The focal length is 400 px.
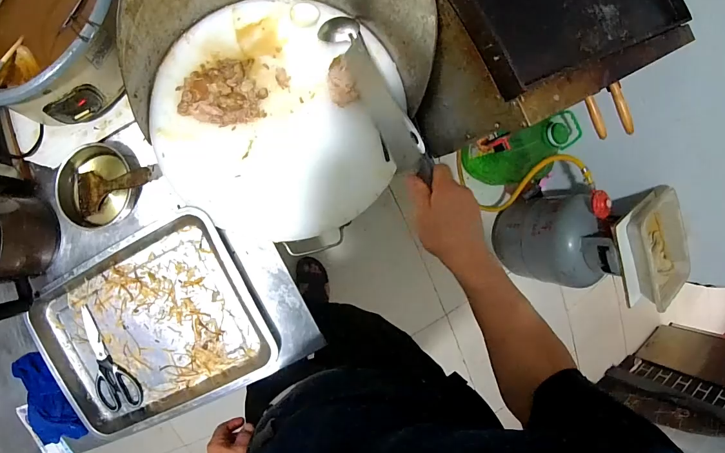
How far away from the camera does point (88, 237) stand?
0.555 metres

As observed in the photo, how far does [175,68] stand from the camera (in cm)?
55.9

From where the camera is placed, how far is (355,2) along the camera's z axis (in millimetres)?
594

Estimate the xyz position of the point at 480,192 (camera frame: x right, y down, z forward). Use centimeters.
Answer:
(51.2, -14.3, 165.1)

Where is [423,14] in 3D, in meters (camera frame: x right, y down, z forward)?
(0.093, -0.290, 0.488)

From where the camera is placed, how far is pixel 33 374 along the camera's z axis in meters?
0.491

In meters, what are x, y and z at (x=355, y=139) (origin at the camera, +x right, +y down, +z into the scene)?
(-0.009, -0.140, 0.630)

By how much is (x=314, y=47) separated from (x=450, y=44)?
0.241 metres

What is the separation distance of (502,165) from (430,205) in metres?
1.086

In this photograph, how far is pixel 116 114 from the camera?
0.561 meters

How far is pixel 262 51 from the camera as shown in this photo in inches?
23.44

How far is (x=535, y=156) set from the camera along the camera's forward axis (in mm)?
1277

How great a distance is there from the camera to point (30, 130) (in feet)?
1.676

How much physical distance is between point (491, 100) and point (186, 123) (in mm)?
454

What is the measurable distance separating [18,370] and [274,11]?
0.819 metres

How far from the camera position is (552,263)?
125.2cm

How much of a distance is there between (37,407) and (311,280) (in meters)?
1.064

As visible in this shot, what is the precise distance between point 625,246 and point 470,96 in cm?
82.4
